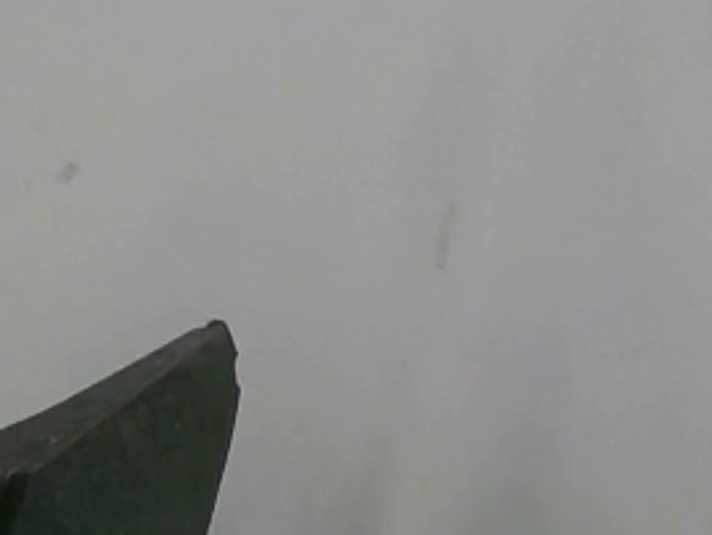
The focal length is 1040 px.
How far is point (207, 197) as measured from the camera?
1.201 feet

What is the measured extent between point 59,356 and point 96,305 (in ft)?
0.06

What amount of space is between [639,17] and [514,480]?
18.4 cm

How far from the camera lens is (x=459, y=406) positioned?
303 millimetres

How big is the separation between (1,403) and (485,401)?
14.8 cm

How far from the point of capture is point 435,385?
308mm

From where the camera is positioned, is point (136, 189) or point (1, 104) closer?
point (136, 189)

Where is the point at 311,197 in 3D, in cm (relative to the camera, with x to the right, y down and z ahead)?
(-1.4, -2.4, 35.6)

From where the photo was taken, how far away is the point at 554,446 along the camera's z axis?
0.29m

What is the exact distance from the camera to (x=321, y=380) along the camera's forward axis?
1.042 feet

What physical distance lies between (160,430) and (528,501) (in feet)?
0.58

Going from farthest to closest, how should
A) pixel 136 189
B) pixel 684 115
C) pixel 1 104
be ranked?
pixel 1 104
pixel 136 189
pixel 684 115

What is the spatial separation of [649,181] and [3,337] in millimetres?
213

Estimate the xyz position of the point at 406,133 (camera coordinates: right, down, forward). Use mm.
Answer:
(18, -47, 363)

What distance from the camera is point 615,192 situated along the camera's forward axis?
1.084 feet

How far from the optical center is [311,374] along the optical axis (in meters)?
0.32

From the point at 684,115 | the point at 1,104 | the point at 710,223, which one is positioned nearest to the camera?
the point at 710,223

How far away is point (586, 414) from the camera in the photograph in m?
0.29

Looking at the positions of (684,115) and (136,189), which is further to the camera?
(136,189)

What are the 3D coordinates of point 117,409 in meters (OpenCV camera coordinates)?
(-0.025, 0.015, 0.117)

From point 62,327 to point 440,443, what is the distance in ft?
0.43

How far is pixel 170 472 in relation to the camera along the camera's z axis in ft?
0.43
